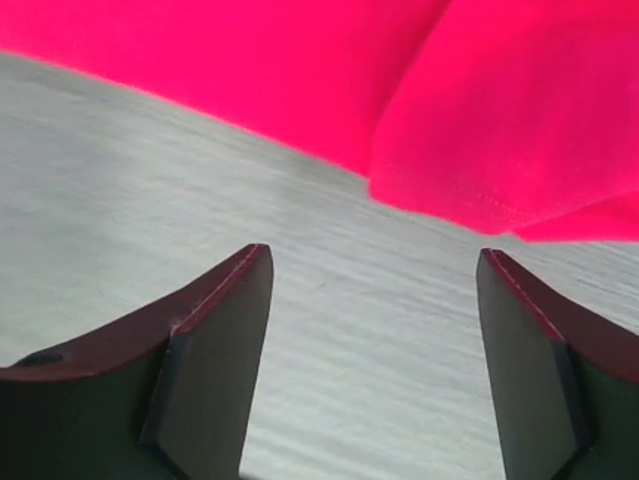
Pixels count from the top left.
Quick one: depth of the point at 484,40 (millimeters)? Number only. 170
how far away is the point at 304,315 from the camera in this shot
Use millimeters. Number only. 262
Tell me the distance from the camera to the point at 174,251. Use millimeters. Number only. 262
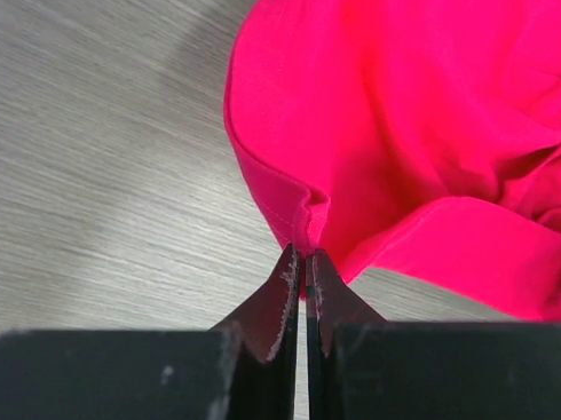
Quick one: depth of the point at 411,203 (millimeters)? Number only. 308
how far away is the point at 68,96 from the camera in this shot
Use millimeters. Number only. 241
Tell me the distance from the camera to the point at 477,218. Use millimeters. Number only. 312
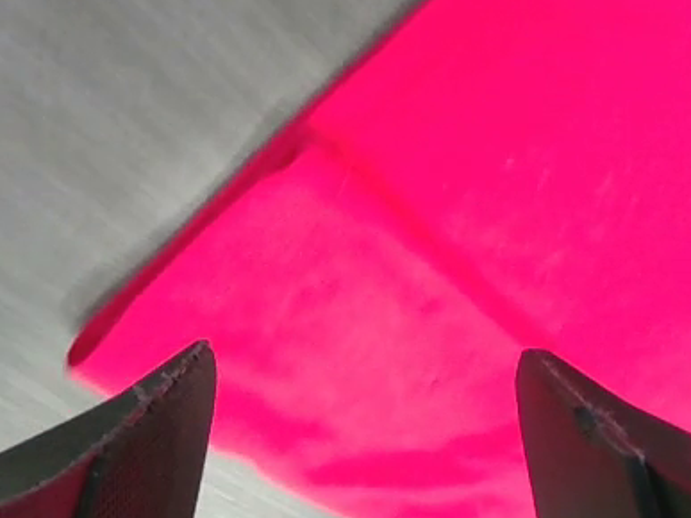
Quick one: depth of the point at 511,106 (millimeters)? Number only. 214
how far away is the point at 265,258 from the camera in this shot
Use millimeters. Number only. 230
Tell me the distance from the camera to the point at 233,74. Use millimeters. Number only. 199
